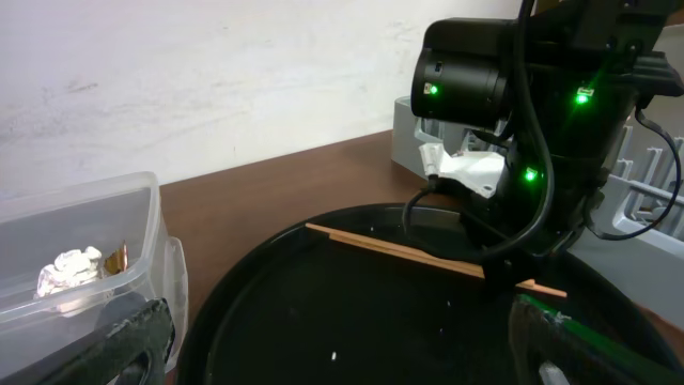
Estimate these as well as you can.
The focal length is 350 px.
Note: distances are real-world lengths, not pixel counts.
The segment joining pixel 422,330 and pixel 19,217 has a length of 0.388 m.
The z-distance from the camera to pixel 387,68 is 0.684 m.
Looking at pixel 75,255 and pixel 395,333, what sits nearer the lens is pixel 395,333.
